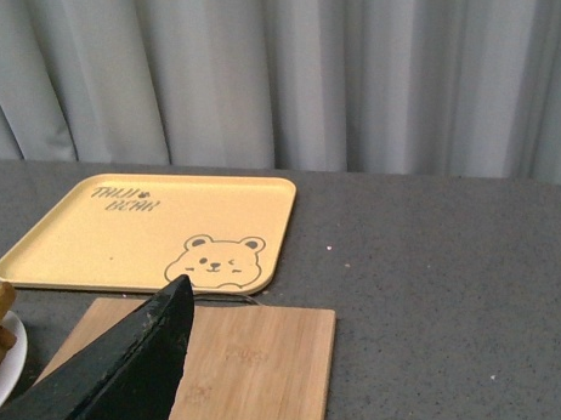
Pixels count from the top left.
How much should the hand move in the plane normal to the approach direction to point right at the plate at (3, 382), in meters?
You'd move 0.28m to the left and 0.27m down.
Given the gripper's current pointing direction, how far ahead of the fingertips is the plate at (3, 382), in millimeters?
Still 175mm.
